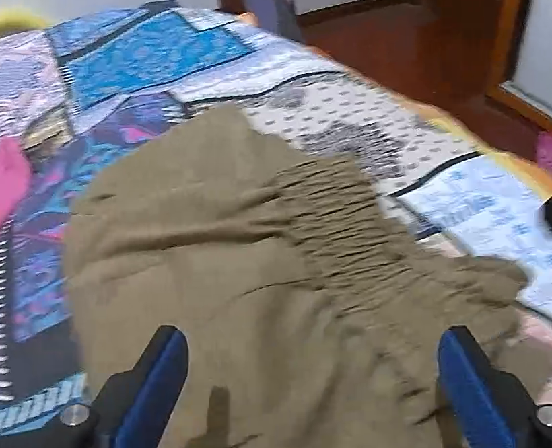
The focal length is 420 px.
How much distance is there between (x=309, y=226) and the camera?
0.728 feet

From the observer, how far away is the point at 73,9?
4.172 feet

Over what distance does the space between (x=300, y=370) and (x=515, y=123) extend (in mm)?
1452

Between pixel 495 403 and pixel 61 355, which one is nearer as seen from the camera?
pixel 495 403

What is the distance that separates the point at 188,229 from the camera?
8.79 inches

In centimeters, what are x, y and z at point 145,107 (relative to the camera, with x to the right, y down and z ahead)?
(-13.9, -12.1, 41.1)

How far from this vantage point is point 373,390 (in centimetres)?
15.8

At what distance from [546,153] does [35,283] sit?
4.604 feet

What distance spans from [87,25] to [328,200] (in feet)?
2.330

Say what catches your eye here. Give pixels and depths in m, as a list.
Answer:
- patchwork bedspread [122, 75]: 0.524 m

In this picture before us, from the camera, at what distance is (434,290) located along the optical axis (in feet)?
0.642

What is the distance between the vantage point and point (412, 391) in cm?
15.5

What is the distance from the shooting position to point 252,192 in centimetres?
23.7

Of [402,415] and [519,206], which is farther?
[519,206]

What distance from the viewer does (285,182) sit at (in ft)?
0.802

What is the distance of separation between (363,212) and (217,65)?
1.247 feet

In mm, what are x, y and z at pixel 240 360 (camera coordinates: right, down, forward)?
(-15, 56, 165)

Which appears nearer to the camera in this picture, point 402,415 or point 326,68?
point 402,415
